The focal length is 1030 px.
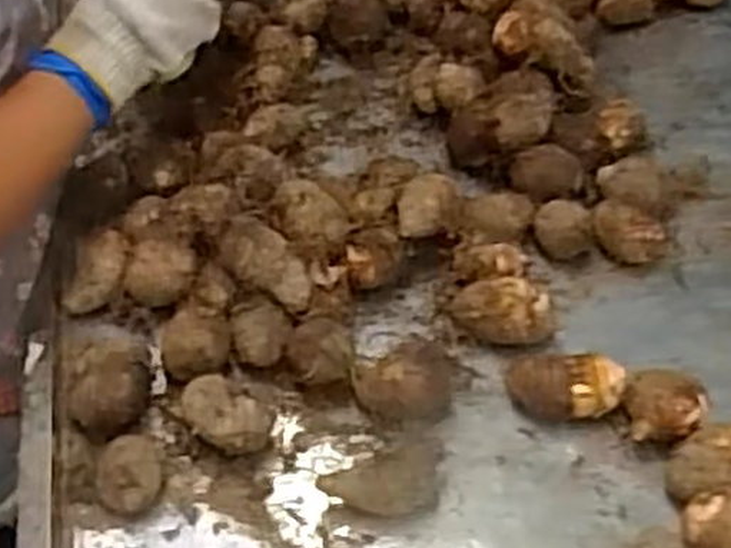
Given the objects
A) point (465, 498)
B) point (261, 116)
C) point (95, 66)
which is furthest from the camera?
point (261, 116)

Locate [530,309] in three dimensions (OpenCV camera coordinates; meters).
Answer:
(0.101, 0.022, 0.644)

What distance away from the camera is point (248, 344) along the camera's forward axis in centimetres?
64.4

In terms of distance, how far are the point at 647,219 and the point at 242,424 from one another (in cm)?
30.2

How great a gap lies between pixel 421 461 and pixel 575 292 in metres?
0.181

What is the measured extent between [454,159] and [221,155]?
0.170 meters

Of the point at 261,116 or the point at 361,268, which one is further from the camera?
the point at 261,116

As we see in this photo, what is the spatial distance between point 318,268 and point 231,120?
7.25 inches

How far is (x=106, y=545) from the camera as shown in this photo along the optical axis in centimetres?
57.9

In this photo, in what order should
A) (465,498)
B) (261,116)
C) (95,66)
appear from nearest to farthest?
(465,498) → (95,66) → (261,116)

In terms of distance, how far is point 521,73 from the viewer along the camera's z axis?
31.15 inches

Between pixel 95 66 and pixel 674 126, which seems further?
pixel 674 126

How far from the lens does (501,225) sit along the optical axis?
707mm

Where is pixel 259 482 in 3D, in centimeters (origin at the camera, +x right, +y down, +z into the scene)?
(-6.3, 12.4, 60.3)

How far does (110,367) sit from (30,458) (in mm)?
72

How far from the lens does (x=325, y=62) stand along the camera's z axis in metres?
0.880

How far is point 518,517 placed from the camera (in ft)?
1.933

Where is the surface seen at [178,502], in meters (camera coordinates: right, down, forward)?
(-0.112, 0.136, 0.603)

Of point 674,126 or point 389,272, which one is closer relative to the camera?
point 389,272

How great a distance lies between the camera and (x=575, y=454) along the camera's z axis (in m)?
0.616

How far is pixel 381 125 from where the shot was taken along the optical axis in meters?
0.828

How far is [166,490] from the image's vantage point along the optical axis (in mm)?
608

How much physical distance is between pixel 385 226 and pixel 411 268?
1.31 inches
